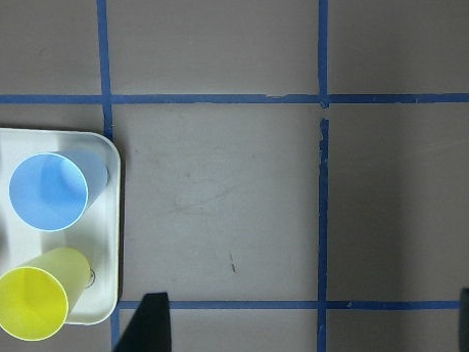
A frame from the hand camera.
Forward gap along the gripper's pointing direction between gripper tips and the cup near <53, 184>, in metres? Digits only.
0.338

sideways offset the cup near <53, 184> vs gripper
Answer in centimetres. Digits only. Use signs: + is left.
25.1

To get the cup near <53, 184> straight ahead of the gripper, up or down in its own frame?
down

